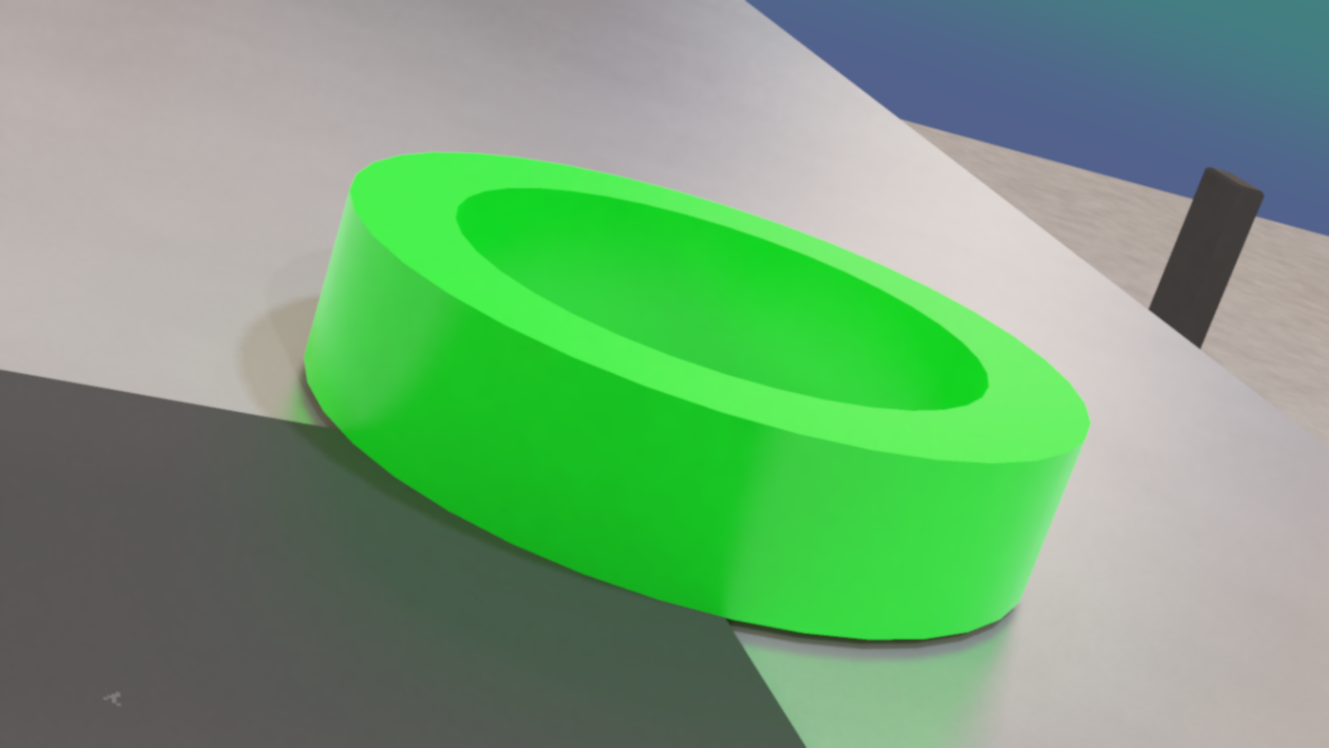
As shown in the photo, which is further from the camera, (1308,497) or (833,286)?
(1308,497)

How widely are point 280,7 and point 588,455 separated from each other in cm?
30.0

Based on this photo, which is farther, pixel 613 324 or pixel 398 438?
pixel 613 324

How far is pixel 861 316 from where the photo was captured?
0.309 meters

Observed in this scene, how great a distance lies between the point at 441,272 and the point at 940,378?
8.5 cm

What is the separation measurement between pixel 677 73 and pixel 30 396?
37.8cm

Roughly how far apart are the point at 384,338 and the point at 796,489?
0.054 m

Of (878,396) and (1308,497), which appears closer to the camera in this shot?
(878,396)

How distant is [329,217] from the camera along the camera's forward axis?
0.343 meters

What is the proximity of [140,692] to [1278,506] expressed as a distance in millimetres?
236

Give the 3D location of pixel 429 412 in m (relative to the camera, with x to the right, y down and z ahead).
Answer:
(-0.028, 0.005, 0.240)

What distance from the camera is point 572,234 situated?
12.10 inches

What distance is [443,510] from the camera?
0.786 feet

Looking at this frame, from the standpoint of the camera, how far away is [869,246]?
454 mm

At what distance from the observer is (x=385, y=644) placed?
20.4cm

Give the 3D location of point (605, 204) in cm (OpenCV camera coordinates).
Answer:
(-0.9, -2.6, 30.8)

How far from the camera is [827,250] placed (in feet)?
1.049

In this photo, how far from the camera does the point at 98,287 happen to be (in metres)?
0.278

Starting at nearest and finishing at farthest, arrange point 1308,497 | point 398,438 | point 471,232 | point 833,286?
point 398,438 → point 471,232 → point 833,286 → point 1308,497

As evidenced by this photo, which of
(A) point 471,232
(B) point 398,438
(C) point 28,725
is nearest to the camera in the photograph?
(C) point 28,725

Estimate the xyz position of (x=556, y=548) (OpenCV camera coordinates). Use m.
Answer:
(-0.012, 0.020, 0.235)

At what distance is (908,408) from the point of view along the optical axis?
301 mm
